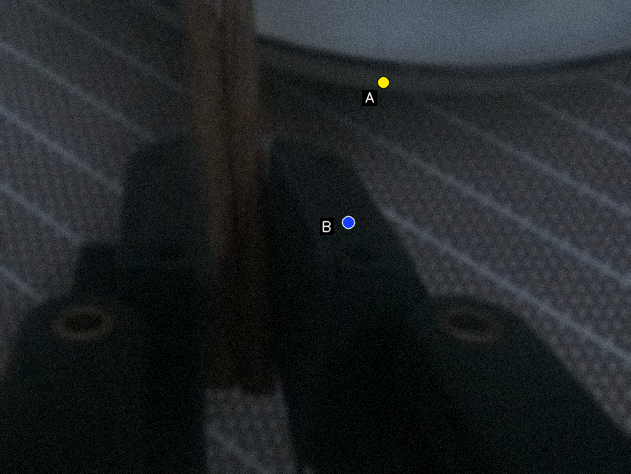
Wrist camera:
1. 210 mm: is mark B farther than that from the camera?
no
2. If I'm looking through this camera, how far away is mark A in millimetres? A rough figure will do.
128 mm
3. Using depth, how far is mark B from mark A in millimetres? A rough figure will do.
50 mm
